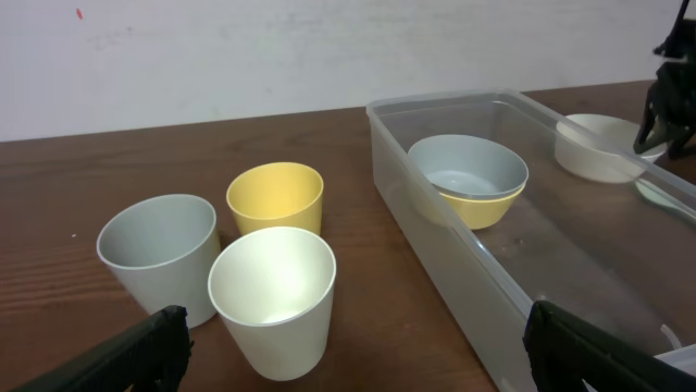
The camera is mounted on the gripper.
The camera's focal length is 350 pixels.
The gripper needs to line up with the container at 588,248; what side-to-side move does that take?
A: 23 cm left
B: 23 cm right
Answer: B
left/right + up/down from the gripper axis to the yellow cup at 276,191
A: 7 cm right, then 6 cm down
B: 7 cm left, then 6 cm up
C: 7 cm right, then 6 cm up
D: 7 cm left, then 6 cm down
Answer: D
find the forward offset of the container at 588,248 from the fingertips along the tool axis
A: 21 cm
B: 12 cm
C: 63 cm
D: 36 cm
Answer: A
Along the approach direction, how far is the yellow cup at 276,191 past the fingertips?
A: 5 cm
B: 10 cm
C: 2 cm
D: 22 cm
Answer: D
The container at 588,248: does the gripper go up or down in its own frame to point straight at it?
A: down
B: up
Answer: A
